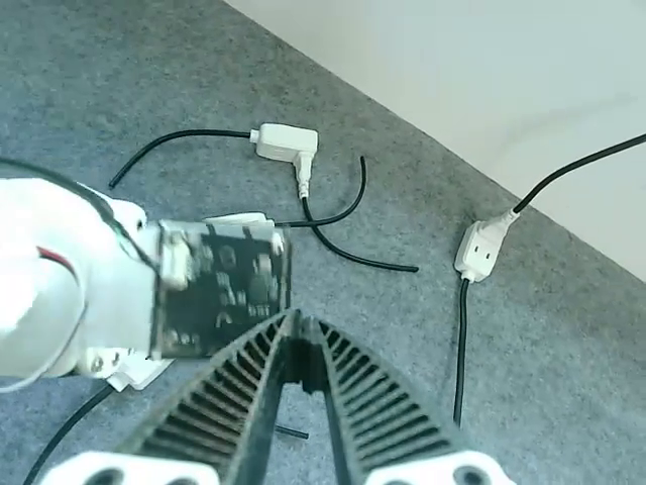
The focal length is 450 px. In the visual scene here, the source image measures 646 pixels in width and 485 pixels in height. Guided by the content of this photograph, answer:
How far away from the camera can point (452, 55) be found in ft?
1.34

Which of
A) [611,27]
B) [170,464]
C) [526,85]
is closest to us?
[170,464]

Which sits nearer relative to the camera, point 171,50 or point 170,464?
point 170,464

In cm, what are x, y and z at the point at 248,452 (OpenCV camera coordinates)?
(-1.6, 3.9, 8.4)

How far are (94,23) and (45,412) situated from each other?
1.124 feet

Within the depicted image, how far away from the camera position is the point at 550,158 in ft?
1.45

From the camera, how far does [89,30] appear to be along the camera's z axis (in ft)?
1.36

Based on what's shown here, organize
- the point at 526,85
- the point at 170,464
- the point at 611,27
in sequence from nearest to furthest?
the point at 170,464, the point at 611,27, the point at 526,85

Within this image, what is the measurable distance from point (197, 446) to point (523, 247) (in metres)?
0.45

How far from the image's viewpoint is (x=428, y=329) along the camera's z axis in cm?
38.8

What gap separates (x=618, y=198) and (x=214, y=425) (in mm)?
468

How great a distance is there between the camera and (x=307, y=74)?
485 mm

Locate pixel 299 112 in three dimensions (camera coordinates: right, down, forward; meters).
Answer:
(-0.037, -0.130, 0.455)

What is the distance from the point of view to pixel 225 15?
1.594 feet

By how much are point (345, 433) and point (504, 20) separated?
1.229ft

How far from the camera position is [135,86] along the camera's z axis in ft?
1.32

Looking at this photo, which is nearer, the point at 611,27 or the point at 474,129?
the point at 611,27

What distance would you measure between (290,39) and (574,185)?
1.070ft

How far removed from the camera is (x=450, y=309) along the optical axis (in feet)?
1.33

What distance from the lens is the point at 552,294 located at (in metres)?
0.46

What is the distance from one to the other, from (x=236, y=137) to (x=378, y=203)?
0.14 meters

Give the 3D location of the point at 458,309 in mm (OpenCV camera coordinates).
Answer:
(110, 60, 409)
